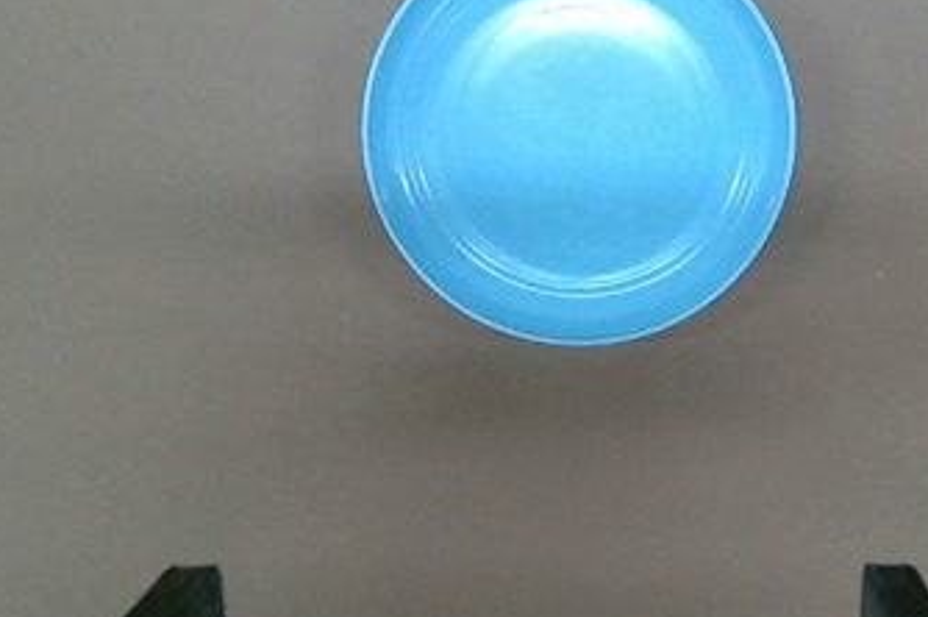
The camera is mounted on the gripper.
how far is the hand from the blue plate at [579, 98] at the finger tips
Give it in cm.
35.7
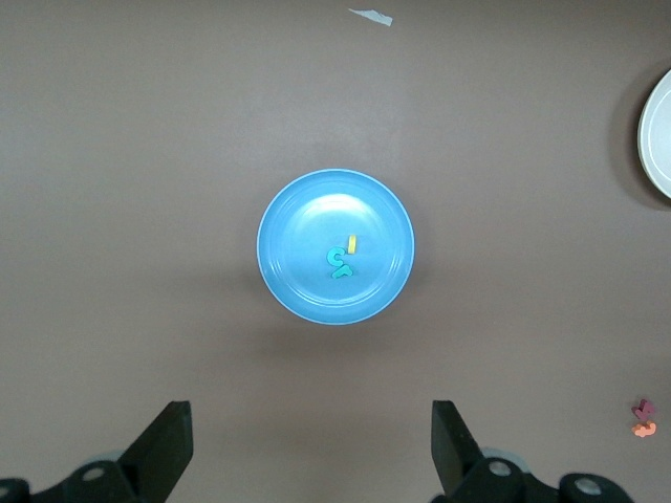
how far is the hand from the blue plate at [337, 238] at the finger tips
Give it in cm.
37.2
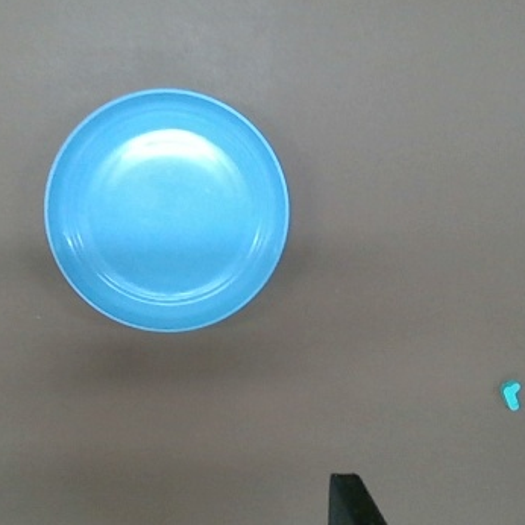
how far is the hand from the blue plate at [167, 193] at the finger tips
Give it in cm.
34.9
